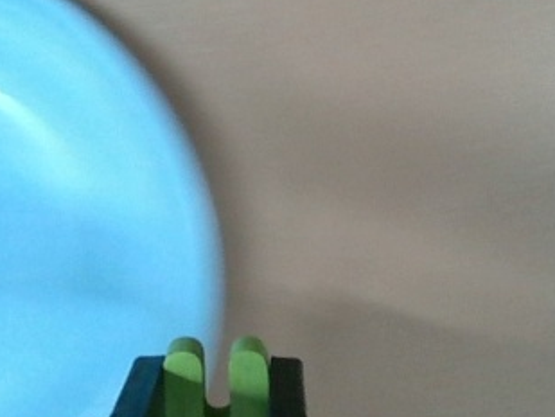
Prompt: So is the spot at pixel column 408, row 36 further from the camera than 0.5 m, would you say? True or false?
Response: False.

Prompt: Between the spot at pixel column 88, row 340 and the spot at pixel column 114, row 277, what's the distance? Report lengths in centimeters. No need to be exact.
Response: Looks like 2 cm.

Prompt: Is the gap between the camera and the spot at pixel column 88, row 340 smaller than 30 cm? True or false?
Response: True.

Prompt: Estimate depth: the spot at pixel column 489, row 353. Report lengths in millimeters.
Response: About 233 mm.

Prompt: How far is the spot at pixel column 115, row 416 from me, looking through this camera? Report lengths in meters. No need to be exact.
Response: It's roughly 0.14 m from the lens.

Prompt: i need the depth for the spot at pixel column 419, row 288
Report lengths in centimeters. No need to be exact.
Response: Looks like 23 cm.

